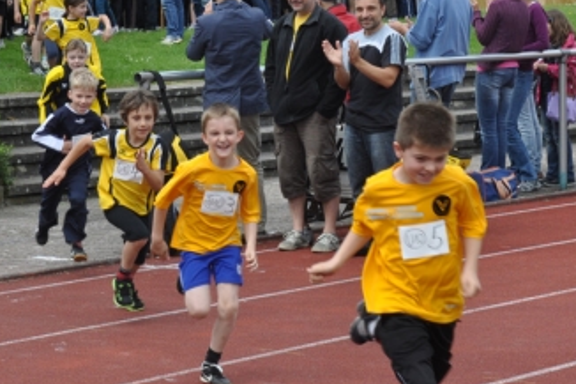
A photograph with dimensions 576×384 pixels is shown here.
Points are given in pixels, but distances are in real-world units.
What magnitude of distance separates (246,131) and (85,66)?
1.39 metres

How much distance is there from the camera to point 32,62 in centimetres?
1857

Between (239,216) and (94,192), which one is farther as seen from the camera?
(94,192)

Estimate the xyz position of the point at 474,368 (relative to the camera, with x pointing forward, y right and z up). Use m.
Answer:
(8.45, 0.96, -0.91)

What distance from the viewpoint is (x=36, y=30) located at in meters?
18.3

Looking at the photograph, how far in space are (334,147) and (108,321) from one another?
10.3 feet

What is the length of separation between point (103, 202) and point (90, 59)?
4632mm

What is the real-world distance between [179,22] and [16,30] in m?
2.28

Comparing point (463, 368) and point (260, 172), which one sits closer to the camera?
point (463, 368)

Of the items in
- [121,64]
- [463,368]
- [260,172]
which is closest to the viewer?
[463,368]

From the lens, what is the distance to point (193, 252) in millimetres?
8668

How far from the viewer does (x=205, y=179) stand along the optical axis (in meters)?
8.68

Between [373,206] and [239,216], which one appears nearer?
[373,206]

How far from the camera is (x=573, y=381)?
8.12 meters

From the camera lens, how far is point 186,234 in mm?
8624

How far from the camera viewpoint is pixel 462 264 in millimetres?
6417

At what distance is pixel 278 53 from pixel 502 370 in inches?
194

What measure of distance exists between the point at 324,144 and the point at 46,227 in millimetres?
2220

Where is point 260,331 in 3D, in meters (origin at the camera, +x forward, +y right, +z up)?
(9.69, -0.16, -0.82)

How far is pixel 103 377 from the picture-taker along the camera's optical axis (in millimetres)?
8568

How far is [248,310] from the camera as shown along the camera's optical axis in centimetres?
1038

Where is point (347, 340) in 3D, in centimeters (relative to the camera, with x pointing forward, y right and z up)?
(926, 33, -84)

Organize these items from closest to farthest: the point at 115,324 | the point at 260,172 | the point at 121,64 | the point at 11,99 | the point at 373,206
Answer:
1. the point at 373,206
2. the point at 115,324
3. the point at 260,172
4. the point at 11,99
5. the point at 121,64
